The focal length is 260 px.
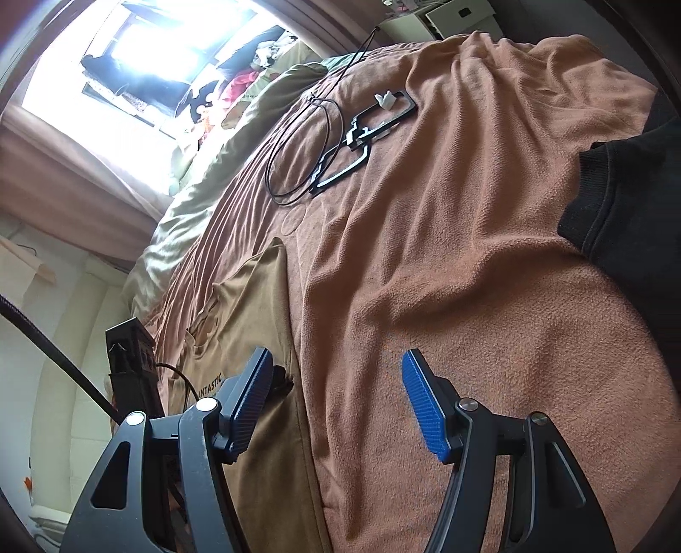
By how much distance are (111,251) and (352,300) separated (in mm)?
1717

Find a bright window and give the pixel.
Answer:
(141, 46)

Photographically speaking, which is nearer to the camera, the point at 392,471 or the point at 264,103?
the point at 392,471

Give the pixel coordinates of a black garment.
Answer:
(629, 196)

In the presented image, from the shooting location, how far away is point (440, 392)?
83 millimetres

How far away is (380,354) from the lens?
6.63 inches

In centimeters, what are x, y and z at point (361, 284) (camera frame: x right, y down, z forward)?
(1.8, -0.2, 20.5)

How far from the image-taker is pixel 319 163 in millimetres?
357

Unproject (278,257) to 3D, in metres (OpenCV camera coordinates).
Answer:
(-0.073, -0.036, 0.322)

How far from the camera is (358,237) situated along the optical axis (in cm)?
21.6

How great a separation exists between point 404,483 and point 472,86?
327mm

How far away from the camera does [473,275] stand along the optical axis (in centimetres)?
13.2

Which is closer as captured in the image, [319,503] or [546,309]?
[546,309]

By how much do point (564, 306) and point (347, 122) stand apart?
1.158 ft

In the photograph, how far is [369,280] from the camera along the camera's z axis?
0.659 feet

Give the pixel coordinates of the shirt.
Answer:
(255, 323)

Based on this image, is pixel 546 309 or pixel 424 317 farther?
pixel 424 317

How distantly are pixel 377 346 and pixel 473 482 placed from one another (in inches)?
4.96

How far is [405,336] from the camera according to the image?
0.16 m

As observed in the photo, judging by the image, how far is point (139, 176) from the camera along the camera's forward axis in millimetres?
1030
